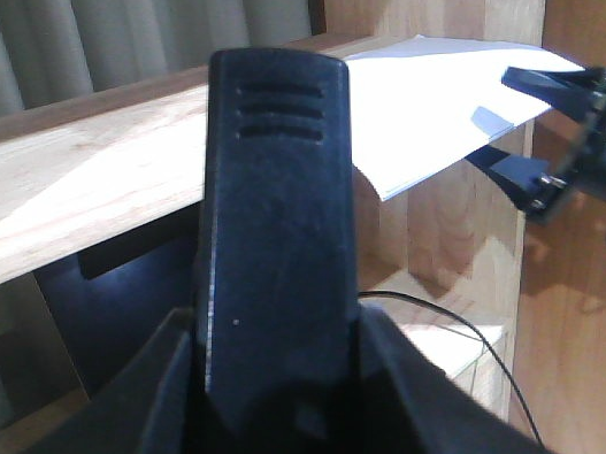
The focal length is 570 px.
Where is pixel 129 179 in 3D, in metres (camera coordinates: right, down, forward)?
(-0.113, -0.031, 0.363)

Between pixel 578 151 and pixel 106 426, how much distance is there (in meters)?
0.422

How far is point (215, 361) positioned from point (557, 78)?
1.336 feet

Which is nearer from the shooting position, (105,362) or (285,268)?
(285,268)

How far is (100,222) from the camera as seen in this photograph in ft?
1.048

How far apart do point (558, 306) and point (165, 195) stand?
0.628 m

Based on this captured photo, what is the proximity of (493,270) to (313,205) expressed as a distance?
0.671 meters

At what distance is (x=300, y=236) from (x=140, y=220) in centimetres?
24.7

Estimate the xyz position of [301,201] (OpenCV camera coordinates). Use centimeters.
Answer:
(0.0, -0.5, 10.8)

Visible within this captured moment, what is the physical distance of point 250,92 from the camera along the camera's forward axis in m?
0.112

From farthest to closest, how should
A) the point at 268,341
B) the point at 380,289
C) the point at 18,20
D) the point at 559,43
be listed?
the point at 380,289 → the point at 559,43 → the point at 18,20 → the point at 268,341

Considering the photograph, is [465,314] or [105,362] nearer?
[105,362]

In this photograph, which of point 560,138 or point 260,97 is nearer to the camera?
point 260,97

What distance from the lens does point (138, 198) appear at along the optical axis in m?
0.337

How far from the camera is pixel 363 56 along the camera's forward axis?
0.599 m

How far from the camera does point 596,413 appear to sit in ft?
2.692

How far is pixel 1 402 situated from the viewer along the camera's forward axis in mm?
698

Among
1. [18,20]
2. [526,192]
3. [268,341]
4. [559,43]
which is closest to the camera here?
[268,341]

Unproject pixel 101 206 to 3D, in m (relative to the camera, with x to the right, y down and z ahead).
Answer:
(-0.119, -0.012, 0.331)

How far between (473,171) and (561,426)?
44.1cm

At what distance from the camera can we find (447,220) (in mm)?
754

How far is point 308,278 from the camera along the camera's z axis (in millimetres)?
103

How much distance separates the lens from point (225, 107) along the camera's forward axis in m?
0.111
